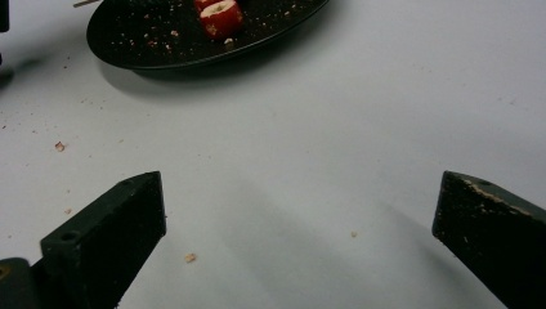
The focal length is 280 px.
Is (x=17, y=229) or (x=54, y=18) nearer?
(x=17, y=229)

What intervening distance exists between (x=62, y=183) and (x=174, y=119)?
7.2cm

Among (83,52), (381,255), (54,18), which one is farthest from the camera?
(54,18)

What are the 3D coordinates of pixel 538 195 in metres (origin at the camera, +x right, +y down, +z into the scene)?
(0.104, 0.016, 0.108)

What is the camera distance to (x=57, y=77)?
232 millimetres

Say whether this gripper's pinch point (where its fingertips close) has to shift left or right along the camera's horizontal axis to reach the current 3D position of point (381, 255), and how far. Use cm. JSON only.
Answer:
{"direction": "right", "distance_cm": 3.3}

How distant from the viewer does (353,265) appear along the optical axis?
106 mm

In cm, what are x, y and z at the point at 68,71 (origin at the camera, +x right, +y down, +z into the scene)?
(-17.3, -7.0, 23.5)

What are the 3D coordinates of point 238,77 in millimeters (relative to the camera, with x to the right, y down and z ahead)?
(-22, -51, 187)

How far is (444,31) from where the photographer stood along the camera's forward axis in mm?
176

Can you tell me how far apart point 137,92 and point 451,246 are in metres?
0.202

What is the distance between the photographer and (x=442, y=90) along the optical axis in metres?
0.148

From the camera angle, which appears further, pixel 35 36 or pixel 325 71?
pixel 35 36

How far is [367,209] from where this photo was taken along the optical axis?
0.118m

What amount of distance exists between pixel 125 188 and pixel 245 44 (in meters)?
0.122

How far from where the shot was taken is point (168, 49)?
0.199 metres

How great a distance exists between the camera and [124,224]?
0.223 feet

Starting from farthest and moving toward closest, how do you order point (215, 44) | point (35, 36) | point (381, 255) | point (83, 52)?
point (35, 36), point (83, 52), point (215, 44), point (381, 255)

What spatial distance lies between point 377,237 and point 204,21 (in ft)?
0.554

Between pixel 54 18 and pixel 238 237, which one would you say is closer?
pixel 238 237

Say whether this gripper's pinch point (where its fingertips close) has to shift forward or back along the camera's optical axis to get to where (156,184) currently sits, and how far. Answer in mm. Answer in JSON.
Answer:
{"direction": "back", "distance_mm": 29}

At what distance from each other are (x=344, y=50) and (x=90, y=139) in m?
0.173

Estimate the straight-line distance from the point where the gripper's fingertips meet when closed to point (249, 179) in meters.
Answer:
0.033

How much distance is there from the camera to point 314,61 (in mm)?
183

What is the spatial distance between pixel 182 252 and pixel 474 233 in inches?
4.19

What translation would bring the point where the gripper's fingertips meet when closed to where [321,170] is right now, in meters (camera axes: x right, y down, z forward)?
(0.014, 0.001, 0.021)

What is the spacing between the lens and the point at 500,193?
6.8cm
